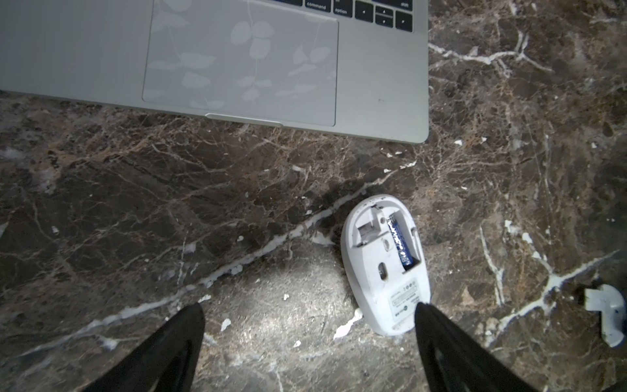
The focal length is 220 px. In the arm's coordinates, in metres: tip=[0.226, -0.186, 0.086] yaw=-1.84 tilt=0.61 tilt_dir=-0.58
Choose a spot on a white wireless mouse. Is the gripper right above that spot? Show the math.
White wireless mouse: at (383, 265)
Spot straight below the gripper: (287, 272)
Error right in the picture ≈ 0.063 m
Error up in the picture ≈ 0.008 m
Picture right, in the arm's axes = (cos(yaw), sin(yaw)) = (cos(-1.84), sin(-1.84)) = (-0.266, -0.964)
Picture up, in the arm's axes = (-sin(yaw), cos(yaw)) = (0.964, -0.266)
Move = error right × picture right + error up × picture up = 0.063 × (-0.266, -0.964) + 0.008 × (0.964, -0.266) = (-0.009, -0.063) m
Goal = tip + move = (0.226, -0.186) + (-0.009, -0.063) = (0.217, -0.249) m
Distance to move = √((-0.009)² + (-0.063)²) = 0.064 m
Lined up (within 0.02 m)? 0.064 ≥ 0.02, so no
